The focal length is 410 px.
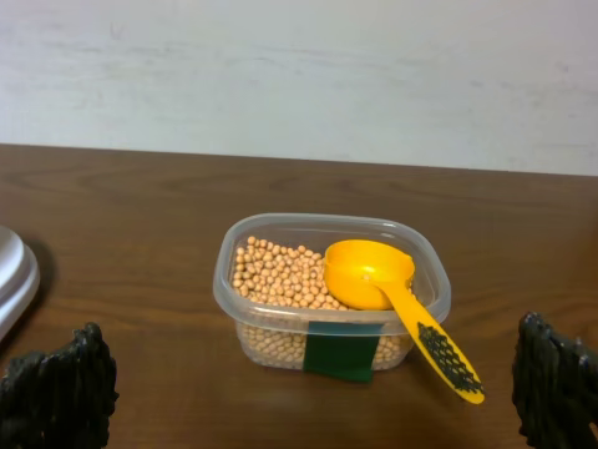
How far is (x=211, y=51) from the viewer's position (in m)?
0.54

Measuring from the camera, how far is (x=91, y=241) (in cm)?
40.8

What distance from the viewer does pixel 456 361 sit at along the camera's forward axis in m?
0.20

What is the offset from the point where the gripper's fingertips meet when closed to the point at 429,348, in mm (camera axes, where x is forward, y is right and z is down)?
(117, 68, 31)

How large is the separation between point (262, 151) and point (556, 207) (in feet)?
1.41

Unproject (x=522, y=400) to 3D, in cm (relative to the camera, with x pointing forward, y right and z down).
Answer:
(8.7, 4.9, 3.8)

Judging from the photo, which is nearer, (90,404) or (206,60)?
(90,404)

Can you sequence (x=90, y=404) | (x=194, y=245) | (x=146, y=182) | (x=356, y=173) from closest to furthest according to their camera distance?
1. (x=90, y=404)
2. (x=194, y=245)
3. (x=146, y=182)
4. (x=356, y=173)

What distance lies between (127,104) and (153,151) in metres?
0.07

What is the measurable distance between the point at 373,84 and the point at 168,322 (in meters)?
0.43

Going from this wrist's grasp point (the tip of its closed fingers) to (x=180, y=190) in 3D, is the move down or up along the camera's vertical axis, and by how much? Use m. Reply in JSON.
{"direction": "up", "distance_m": 0.078}

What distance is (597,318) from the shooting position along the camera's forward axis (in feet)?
1.20

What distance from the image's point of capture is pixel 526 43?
0.56 metres

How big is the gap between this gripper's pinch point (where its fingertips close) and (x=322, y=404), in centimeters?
19.6

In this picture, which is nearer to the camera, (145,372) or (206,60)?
(145,372)

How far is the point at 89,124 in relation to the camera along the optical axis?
575 millimetres

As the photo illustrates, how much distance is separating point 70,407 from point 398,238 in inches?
10.82

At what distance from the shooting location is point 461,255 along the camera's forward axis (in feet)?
1.44

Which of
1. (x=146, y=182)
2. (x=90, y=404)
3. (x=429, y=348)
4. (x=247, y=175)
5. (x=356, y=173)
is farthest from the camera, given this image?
(x=356, y=173)

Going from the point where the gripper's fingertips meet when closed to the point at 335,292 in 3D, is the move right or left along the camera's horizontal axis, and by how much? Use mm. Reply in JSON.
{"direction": "right", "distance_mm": 25}

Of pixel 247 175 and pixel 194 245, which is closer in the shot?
pixel 194 245

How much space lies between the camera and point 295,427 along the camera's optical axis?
0.26 m

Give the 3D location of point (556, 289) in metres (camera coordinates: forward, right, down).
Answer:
(0.397, 0.257, 0.065)

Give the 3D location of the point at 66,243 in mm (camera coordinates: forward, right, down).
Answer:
(401, -230, 19)

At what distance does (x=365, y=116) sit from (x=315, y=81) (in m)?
0.09

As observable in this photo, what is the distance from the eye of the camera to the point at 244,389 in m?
0.28

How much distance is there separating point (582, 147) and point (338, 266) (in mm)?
587
